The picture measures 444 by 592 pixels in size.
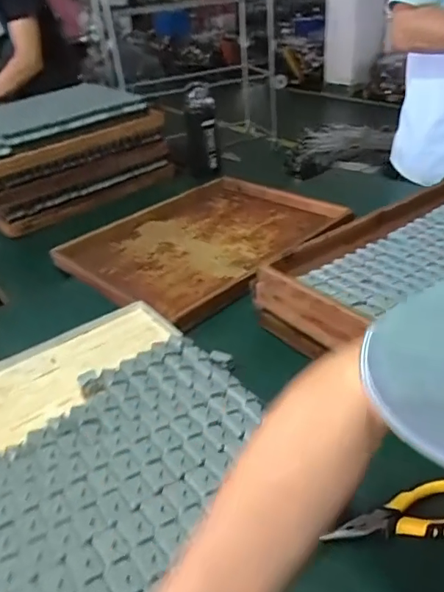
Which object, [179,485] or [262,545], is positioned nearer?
[262,545]

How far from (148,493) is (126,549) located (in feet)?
0.17

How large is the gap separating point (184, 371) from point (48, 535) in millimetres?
224

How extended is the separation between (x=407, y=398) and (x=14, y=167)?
39.70 inches

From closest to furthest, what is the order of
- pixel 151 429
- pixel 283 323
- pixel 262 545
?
1. pixel 262 545
2. pixel 151 429
3. pixel 283 323

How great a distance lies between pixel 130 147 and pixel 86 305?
49.8 cm

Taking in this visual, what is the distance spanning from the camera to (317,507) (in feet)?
0.97

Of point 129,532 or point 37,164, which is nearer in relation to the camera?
point 129,532

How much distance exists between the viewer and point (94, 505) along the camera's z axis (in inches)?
16.93

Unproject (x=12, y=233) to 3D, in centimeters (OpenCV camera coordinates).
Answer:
(-46.6, -13.8, 104.3)

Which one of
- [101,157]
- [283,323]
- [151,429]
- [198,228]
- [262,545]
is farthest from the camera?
[101,157]

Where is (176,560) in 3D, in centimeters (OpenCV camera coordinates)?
(-3.8, 21.9, 38.6)

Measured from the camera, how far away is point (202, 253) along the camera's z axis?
913mm

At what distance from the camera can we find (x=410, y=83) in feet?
3.37

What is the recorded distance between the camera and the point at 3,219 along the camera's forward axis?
1102 millimetres

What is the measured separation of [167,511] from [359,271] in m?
0.39

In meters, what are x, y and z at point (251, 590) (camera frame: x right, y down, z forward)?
(0.017, 0.168, 0.266)

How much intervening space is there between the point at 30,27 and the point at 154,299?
1.04 m

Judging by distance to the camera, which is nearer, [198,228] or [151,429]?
[151,429]

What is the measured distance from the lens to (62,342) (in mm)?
662

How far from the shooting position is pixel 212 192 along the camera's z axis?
3.710 feet

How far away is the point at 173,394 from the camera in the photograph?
53.7cm

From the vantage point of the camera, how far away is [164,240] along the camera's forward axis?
0.98m
